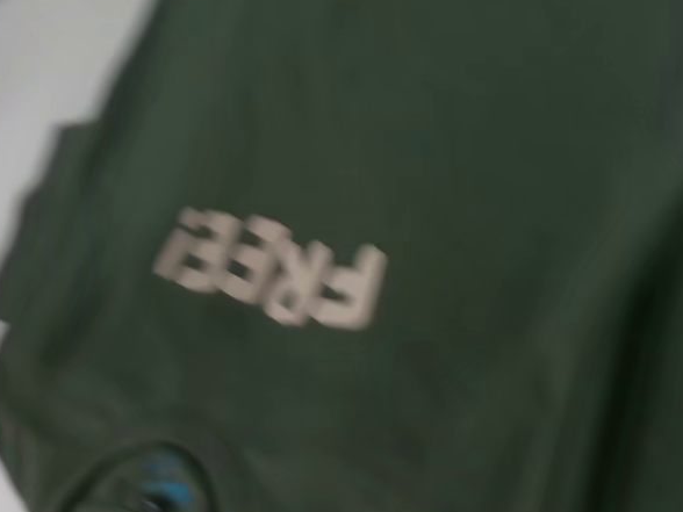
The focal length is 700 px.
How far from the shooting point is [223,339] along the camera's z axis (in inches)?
16.84

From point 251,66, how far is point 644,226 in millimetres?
317

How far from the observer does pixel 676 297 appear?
296 millimetres

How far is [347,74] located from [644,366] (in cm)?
26.5

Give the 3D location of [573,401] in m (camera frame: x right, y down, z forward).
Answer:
(0.097, 0.061, 0.296)

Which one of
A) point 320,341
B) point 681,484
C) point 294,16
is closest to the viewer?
point 681,484

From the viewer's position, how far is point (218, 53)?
553 mm

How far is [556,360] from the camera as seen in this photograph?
1.011 ft

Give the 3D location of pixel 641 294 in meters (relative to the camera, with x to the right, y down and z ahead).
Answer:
(0.127, 0.016, 0.301)

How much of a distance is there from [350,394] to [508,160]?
0.481 ft

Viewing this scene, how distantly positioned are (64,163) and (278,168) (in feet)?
0.82

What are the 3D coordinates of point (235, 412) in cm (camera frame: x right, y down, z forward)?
(-6.0, 8.9, 40.1)

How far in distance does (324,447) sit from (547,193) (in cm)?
17.0

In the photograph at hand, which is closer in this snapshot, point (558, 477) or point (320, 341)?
point (558, 477)

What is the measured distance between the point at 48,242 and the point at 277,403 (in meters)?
0.29

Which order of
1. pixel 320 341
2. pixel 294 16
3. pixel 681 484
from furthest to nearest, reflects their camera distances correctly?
1. pixel 294 16
2. pixel 320 341
3. pixel 681 484

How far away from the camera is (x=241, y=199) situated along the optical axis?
469 millimetres

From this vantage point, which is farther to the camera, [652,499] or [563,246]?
[563,246]

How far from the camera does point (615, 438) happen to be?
0.29 m

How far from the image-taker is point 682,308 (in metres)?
0.29

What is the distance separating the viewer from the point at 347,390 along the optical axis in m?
0.36

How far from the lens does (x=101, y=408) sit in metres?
0.46

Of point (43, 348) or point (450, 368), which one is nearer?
point (450, 368)
